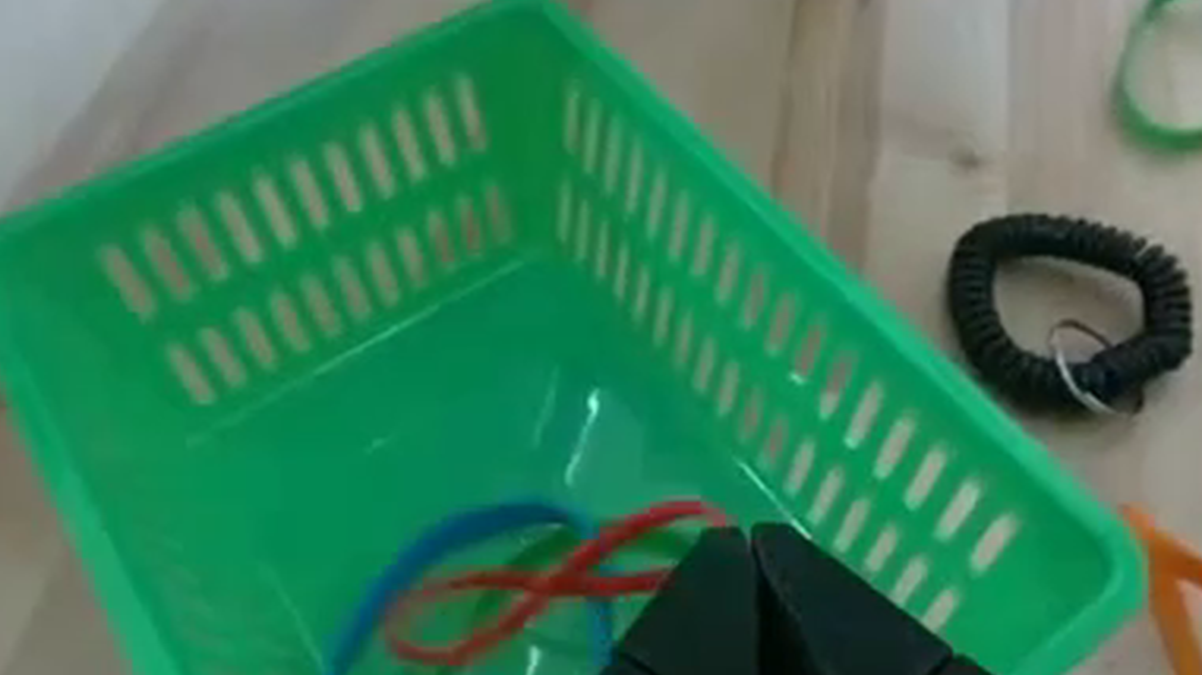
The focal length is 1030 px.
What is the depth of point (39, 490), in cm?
20.0
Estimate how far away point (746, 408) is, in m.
0.193
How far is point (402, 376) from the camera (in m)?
0.211
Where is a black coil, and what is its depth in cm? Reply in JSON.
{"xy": [1023, 234], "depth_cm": 22.7}
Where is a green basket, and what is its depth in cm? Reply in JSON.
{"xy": [443, 298], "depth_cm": 22.0}
